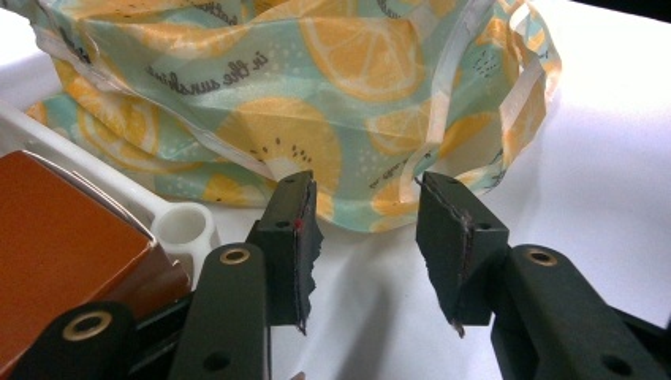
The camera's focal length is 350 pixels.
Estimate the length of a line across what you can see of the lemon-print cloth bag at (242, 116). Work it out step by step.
Actual size ≈ 17.6 cm
Edges: (34, 116), (545, 116)
Size in pixels = 545 − 34 = 511 px
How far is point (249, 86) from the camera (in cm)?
9.6
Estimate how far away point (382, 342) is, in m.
0.113
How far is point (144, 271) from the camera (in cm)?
6.5
